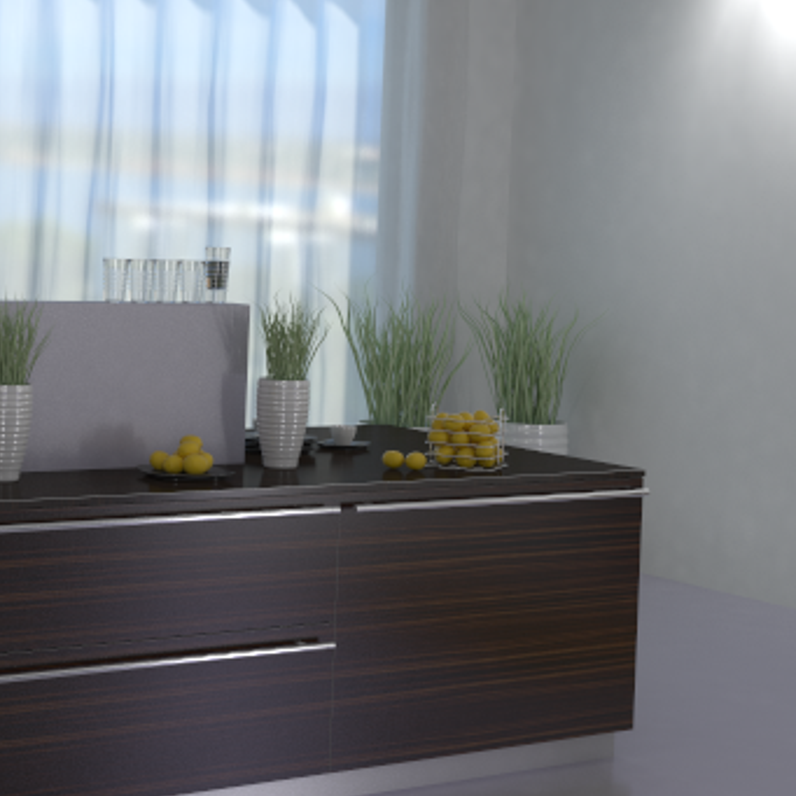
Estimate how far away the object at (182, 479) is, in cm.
547.6
